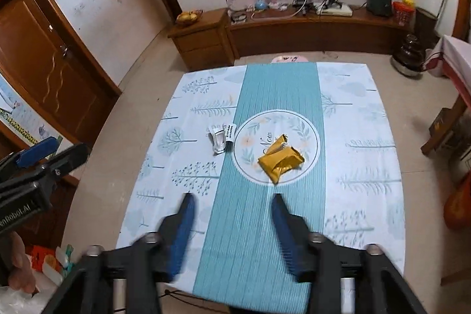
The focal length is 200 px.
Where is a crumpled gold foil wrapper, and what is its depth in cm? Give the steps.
Location: (281, 161)
Edges: (264, 171), (294, 148)
Span in pixels = sqrt((294 - 264)^2 + (171 - 148)^2) = 38 px
Physical span: about 8.0 cm
Distance = focal length * physical span / span in pixels = 200 * 8.0 / 38 = 42.1 cm
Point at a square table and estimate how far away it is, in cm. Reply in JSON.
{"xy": [355, 187], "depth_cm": 34.1}
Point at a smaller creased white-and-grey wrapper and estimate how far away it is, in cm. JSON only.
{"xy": [220, 136], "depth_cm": 49.4}
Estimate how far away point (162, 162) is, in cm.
51.6
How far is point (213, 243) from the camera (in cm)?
37.2
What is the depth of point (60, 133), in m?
1.40
